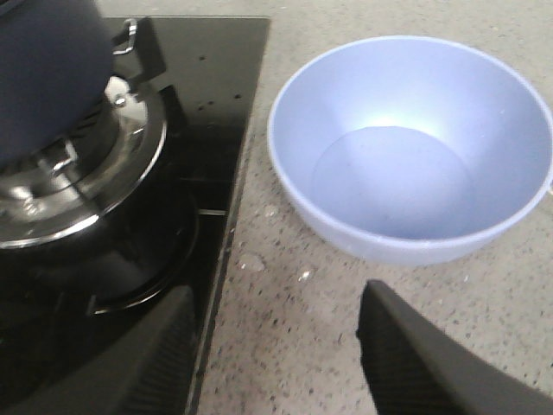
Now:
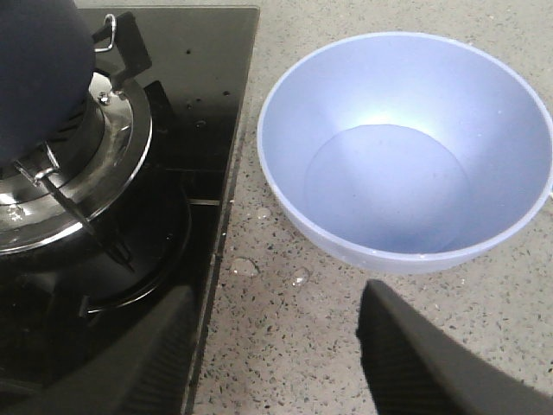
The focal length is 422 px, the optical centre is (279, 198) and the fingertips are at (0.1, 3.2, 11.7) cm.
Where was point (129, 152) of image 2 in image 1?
[142, 151]
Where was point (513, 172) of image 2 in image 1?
[515, 169]
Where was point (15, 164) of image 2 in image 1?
[35, 157]
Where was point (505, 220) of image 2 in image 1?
[507, 211]
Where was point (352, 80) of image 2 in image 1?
[359, 82]
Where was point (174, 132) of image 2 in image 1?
[185, 135]
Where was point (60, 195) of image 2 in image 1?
[75, 190]
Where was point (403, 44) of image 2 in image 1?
[408, 48]
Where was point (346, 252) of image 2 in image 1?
[352, 241]
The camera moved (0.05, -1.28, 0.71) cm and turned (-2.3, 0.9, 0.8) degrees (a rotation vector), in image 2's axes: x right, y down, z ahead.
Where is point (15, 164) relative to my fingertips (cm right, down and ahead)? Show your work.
In image 1: (35, 157)
Lens distortion: small
Corrected for the turn = (35, 157) rotated by (2.3, -0.9, -0.8) degrees = (24, 143)
Parallax in y = 143 − 164 = -21 px
Pixels from centre = 143 − 198 = -55 px
Depth = (focal length × move down − pixels from centre × move ahead) ÷ parallax = (422 × (-1.28) − (-55) × 0.71) ÷ (-21) = (-540.16 − (-39.05)) ÷ (-21) = -501.11 ÷ (-21) = 23.9 cm
Right of the camera ≈ -14.8 cm
Down from the camera ≈ -1.9 cm
Offset = (right, down, depth) − fingertips = (-14.8, -1.9, 23.9) − (0.1, 3.2, 11.7) = (-14.9, -5.1, 12.2) cm
Would the fingertips close on that exact spot? no
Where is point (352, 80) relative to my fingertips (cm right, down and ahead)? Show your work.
In image 1: (359, 82)
Lens distortion: small
Corrected for the turn = (359, 82) rotated by (2.3, -0.9, -0.8) degrees = (351, 63)
Parallax in y = 63 − 80 = -17 px
Pixels from centre = 63 − 198 = -135 px
Depth = (focal length × move down − pixels from centre × move ahead) ÷ parallax = (422 × (-1.28) − (-135) × 0.71) ÷ (-17) = (-540.16 − (-95.85)) ÷ (-17) = -444.31 ÷ (-17) = 26.1 cm
Right of the camera ≈ 4.4 cm
Down from the camera ≈ -7.2 cm
Offset = (right, down, depth) − fingertips = (4.4, -7.2, 26.1) − (0.1, 3.2, 11.7) = (4.3, -10.4, 14.4) cm
Would the fingertips close on that exact spot? no
